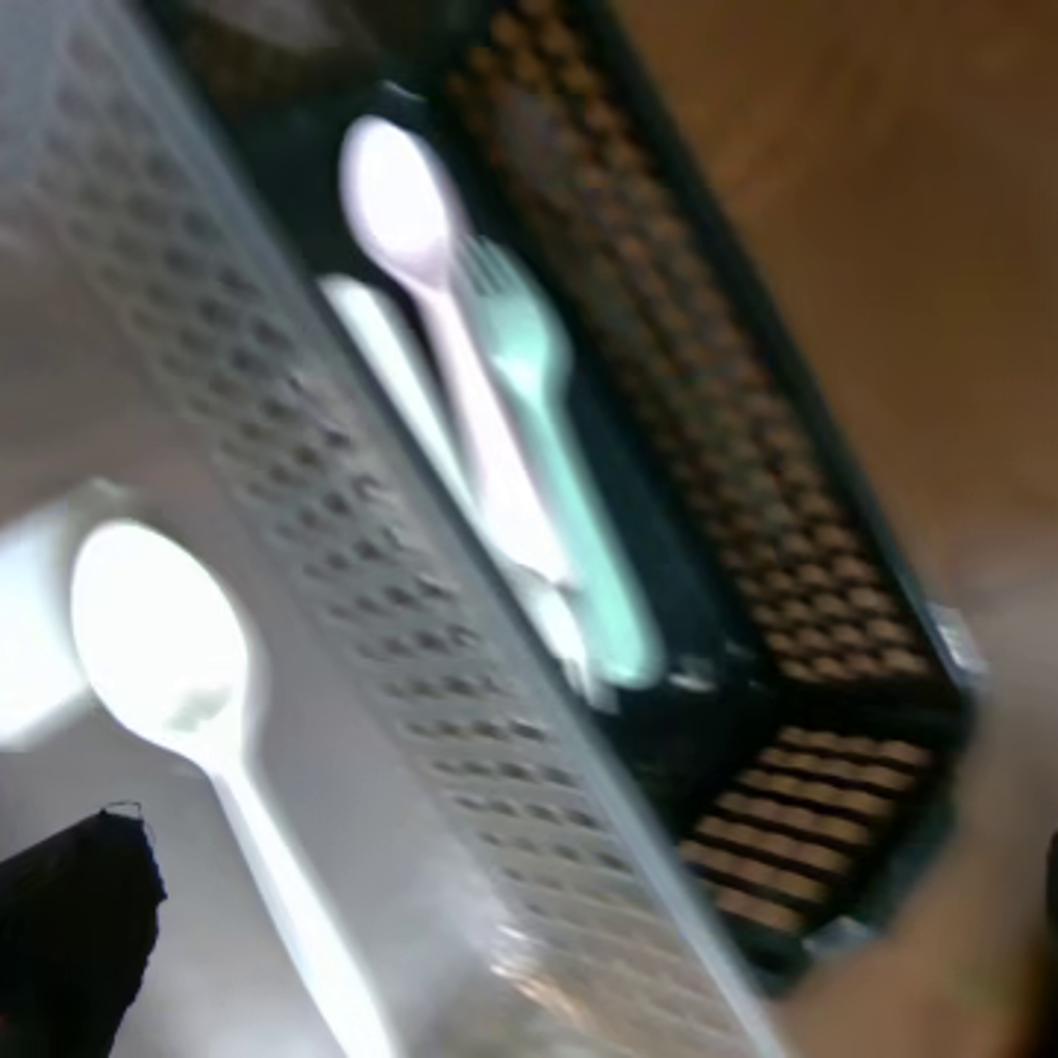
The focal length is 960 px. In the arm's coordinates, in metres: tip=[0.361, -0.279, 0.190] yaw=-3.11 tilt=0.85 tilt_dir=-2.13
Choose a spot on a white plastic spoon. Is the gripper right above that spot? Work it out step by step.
White plastic spoon: at (163, 642)
Spot straight below the gripper: (195, 782)
Error right in the image ~ -0.013 m
Error up in the image ~ 0.036 m
Image right, in the arm's axes = (cos(yaw), sin(yaw)) = (cos(-3.11), sin(-3.11)) = (-1.000, -0.032)
Image up, in the arm's axes = (-sin(yaw), cos(yaw)) = (0.032, -1.000)
Move = error right * image right + error up * image up = -0.013 * (-1.000, -0.032) + 0.036 * (0.032, -1.000) = (0.014, -0.036) m
Goal = tip + move = (0.361, -0.279) + (0.014, -0.036) = (0.375, -0.315) m
Length of the move = sqrt(0.014**2 + (-0.036)**2) = 0.039 m
Lined up (within 0.02 m)? 0.039 >= 0.02, so no
